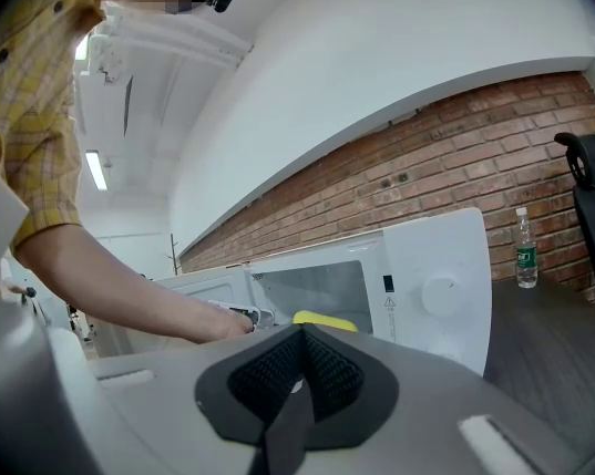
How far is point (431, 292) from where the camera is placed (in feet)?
0.394

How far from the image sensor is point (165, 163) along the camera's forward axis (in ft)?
8.847

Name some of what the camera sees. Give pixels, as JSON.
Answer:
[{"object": "ceiling strip light", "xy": [96, 169]}]

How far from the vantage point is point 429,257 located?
0.128 metres

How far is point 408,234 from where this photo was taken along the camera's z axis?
0.465ft

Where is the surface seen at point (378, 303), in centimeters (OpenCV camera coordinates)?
(10.5, 8.7, 19.5)

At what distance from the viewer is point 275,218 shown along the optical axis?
1068mm

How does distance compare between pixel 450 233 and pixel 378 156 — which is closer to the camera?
pixel 450 233

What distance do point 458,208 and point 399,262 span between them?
0.537m

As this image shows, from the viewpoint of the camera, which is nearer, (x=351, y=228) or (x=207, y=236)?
(x=351, y=228)

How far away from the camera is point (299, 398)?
0.711ft

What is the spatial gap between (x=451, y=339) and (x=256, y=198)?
3.993 ft

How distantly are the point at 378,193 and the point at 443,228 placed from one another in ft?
1.873

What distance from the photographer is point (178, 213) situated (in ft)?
8.592

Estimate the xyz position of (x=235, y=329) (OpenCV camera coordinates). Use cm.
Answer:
(-7.3, 10.6, 17.3)

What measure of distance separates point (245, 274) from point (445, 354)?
390 millimetres

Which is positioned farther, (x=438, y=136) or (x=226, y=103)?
(x=226, y=103)

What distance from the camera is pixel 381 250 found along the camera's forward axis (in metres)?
0.186
